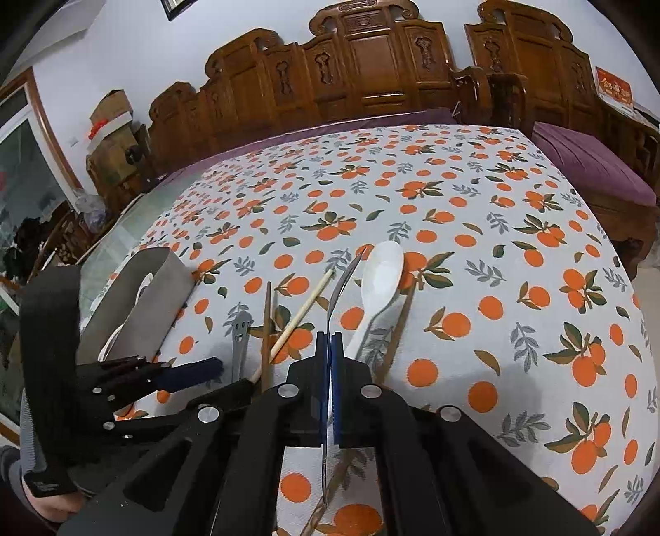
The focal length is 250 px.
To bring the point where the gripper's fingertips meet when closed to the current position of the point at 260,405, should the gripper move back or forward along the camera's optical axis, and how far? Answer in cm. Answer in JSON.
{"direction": "back", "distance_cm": 5.8}

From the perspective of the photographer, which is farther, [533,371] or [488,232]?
[488,232]

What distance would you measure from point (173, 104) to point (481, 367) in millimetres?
2051

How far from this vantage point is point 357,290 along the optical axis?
0.213 meters

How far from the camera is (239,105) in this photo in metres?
1.139

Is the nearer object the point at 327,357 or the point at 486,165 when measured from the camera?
the point at 327,357

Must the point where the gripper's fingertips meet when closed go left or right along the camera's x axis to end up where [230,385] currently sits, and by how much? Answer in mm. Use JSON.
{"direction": "left", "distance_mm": 68}

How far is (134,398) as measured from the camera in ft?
0.408

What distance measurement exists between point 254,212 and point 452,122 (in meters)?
0.828

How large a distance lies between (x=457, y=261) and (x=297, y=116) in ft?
4.052

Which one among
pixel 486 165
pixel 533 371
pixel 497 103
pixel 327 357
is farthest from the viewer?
pixel 497 103

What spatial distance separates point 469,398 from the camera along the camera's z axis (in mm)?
130

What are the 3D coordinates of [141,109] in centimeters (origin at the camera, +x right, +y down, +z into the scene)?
(-154.8, -139.6, 130.9)

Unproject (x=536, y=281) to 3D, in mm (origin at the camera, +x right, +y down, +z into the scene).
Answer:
(177, 3, 163)

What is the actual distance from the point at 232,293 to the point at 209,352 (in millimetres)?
70

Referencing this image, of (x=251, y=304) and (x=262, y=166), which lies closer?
(x=251, y=304)

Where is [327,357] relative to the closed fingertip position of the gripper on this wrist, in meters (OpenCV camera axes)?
(-0.002, -0.004, -0.028)

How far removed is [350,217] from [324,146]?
0.294 meters

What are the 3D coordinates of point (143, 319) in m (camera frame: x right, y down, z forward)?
(-0.193, 0.043, 0.212)

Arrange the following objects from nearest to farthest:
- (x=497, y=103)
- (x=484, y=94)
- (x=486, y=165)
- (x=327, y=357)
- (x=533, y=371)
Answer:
(x=327, y=357), (x=533, y=371), (x=486, y=165), (x=484, y=94), (x=497, y=103)

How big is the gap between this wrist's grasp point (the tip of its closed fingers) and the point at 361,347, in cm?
5.3

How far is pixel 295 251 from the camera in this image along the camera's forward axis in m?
0.270

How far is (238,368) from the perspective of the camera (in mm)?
191

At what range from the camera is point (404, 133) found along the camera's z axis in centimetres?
44.3

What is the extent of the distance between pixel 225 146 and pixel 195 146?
0.284m

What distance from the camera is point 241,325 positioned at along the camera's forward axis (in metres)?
0.222

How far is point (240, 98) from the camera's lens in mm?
1108
